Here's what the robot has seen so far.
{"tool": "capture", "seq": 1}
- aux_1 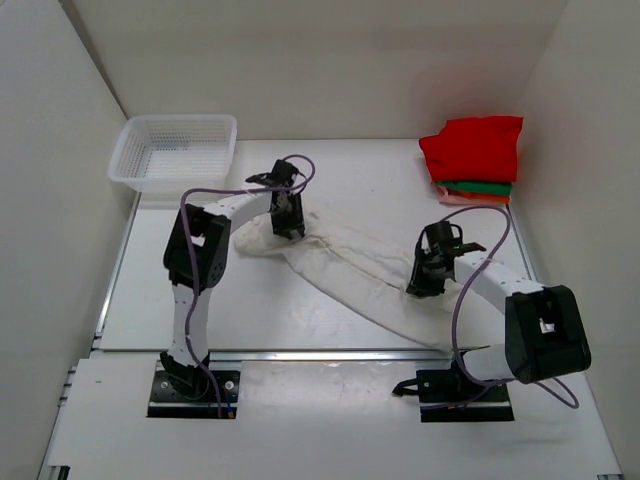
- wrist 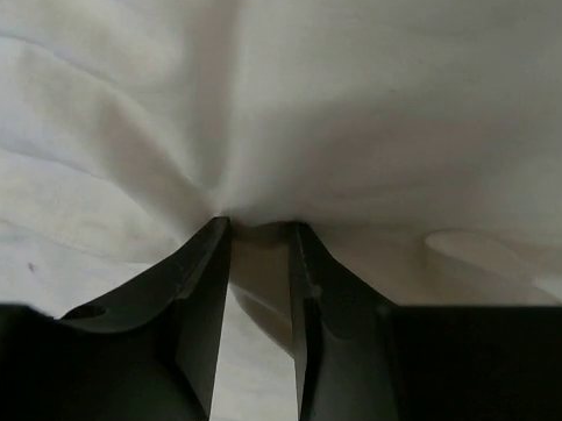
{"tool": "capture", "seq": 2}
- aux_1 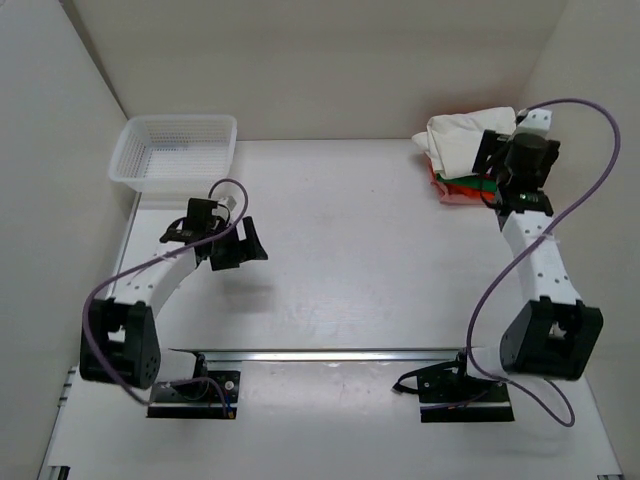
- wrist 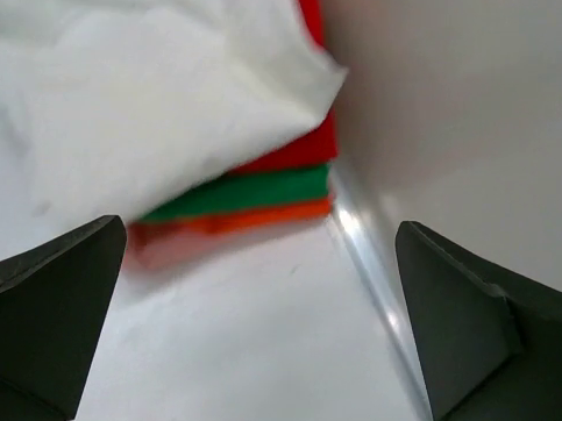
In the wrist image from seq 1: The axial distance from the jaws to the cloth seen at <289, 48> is 2.1 cm.
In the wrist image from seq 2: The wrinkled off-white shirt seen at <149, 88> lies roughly 23.3 cm from the fingertips.
